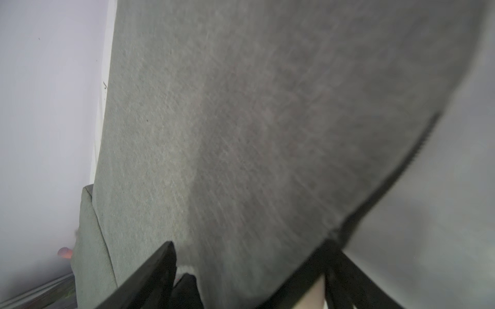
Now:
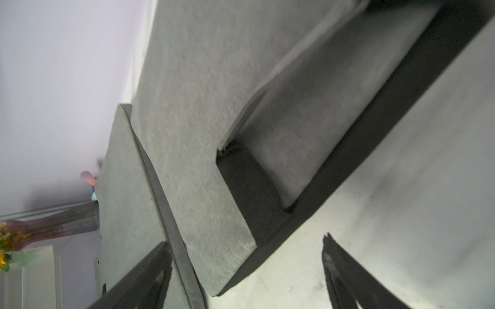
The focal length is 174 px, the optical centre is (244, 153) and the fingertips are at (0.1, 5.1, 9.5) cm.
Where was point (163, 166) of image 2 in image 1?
[119, 261]
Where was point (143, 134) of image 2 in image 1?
[102, 225]
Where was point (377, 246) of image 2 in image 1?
out of view
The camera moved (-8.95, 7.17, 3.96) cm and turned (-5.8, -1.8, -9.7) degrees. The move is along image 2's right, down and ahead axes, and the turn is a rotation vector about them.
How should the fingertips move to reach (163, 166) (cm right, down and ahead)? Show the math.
Match in image 1: (119, 261)
Lens distortion: small, but non-square pixels can throw off triangulation
Depth by eye: about 22.6 cm
Right of the camera = (x - centre x) * depth / focal length = (163 - 244) * 22.6 / 174 = -10.5 cm
Down from the camera = (y - centre y) * depth / focal length = (166 - 153) * 22.6 / 174 = 1.7 cm
Offset = (right, down, depth) - fingertips = (-10.5, 1.7, 22.6) - (0.1, 5.1, 9.5) = (-10.6, -3.4, 13.1) cm
Between the fingers? no
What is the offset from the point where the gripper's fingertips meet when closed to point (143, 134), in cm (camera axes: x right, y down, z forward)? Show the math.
Match in image 1: (102, 225)
Lens distortion: small, but non-square pixels can throw off triangulation
Depth by eye: about 27.6 cm
Right of the camera: about -16.1 cm
Down from the camera: about -2.8 cm
Offset = (right, down, depth) - fingertips = (-16.1, -2.8, 27.6) - (0.1, 5.1, 9.5) = (-16.2, -7.9, 18.1) cm
Between the fingers? no
